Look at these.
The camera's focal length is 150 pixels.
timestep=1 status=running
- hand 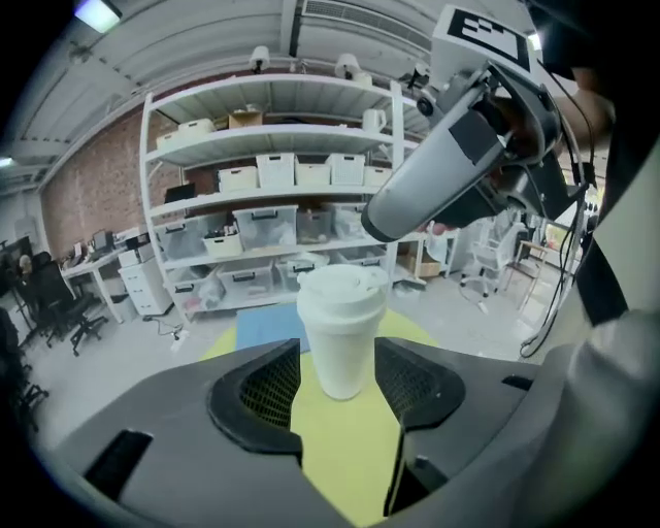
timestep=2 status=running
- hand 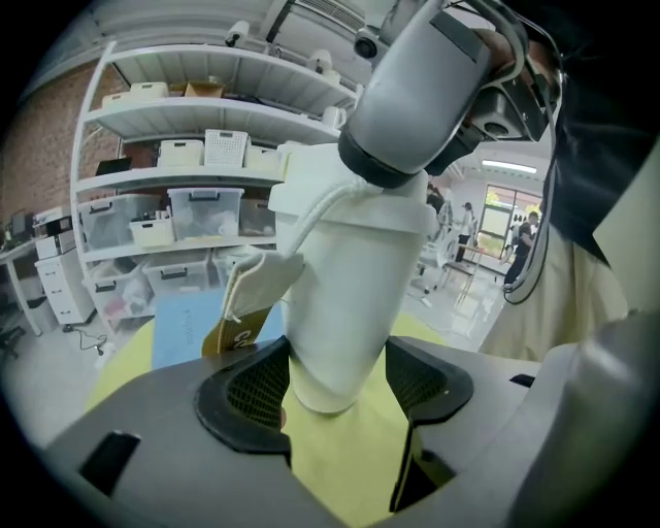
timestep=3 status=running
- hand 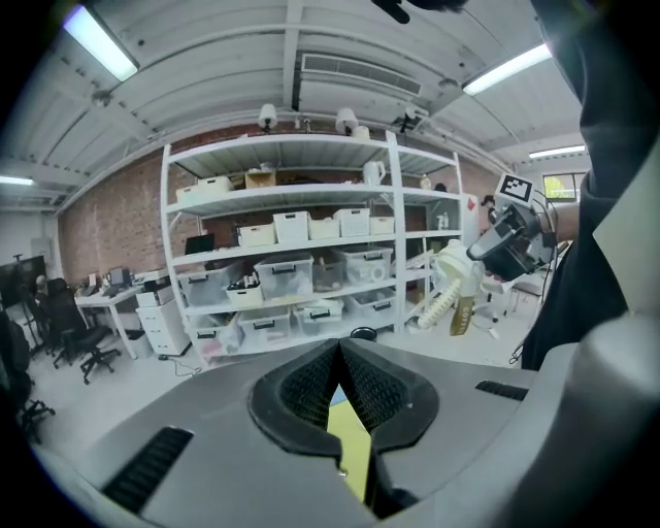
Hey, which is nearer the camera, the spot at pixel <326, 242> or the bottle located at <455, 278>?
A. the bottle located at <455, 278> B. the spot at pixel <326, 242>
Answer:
A
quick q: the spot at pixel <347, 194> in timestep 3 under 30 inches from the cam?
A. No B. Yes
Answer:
A
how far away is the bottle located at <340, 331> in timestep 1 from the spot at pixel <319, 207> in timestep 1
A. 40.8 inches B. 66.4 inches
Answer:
B
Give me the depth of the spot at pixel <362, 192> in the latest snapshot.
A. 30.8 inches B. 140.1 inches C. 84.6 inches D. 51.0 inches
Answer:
D
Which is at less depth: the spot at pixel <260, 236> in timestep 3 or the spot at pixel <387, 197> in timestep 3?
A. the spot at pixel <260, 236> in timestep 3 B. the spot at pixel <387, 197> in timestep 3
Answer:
A
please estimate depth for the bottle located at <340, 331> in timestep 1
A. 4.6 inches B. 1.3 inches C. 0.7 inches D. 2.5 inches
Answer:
A
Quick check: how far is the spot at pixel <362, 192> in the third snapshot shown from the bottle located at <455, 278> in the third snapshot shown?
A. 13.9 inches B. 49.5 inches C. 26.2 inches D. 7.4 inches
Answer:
B
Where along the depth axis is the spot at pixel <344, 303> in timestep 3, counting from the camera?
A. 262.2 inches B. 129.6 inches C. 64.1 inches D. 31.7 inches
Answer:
C
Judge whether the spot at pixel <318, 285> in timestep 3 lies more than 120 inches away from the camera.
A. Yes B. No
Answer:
B
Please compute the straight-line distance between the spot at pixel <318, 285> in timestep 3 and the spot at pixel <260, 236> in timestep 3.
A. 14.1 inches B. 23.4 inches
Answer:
B
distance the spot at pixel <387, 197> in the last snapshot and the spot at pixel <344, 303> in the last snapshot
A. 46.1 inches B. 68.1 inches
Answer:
A
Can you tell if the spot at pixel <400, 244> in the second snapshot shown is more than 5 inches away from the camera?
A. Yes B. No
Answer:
B
